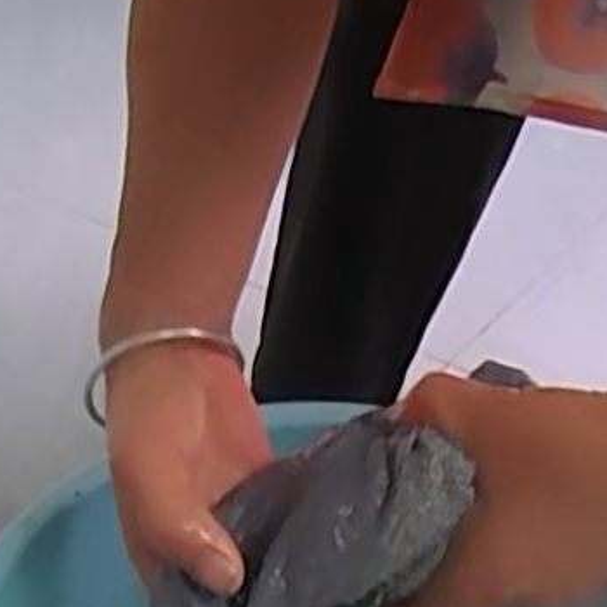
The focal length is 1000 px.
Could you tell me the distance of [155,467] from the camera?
0.346 metres

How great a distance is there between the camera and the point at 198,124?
0.411m

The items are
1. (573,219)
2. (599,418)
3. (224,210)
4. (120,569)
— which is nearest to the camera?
(599,418)

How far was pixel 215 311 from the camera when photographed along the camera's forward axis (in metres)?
0.409

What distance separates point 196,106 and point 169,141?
18 millimetres

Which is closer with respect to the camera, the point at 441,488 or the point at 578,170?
the point at 441,488

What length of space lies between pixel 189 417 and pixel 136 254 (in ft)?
0.252

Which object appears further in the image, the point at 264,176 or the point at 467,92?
the point at 467,92

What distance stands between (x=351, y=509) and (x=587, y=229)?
3.181ft

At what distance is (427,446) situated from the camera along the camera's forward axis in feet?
1.157

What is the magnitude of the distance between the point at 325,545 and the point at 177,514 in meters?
0.052

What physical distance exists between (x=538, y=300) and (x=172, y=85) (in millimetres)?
875

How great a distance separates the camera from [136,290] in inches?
15.81

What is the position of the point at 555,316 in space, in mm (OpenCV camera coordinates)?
(298, 17, 1212)

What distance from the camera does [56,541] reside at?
17.79 inches

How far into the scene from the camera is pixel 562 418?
0.342m

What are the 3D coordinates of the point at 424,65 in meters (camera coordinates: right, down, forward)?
(0.060, -0.119, 0.526)

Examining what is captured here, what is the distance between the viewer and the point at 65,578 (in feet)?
1.526

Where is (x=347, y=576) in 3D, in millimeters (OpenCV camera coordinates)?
(15, 93, 335)

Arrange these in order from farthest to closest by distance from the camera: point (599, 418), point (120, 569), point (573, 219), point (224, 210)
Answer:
point (573, 219) → point (120, 569) → point (224, 210) → point (599, 418)

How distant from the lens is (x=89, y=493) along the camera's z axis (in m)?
0.470

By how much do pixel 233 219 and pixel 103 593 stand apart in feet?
0.703

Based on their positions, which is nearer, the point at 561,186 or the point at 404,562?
the point at 404,562
